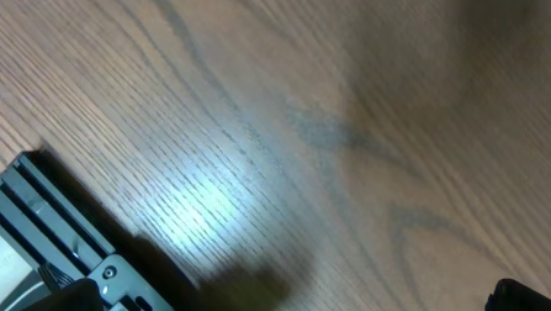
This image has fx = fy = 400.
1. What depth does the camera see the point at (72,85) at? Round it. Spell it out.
thirty-three centimetres
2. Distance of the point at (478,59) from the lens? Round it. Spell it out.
thirty centimetres
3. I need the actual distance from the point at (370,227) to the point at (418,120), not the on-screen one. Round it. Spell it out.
nine centimetres
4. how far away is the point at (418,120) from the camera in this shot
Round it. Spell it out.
thirty-one centimetres
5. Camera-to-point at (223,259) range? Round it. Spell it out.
thirty-three centimetres
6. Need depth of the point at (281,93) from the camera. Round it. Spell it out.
thirty-two centimetres
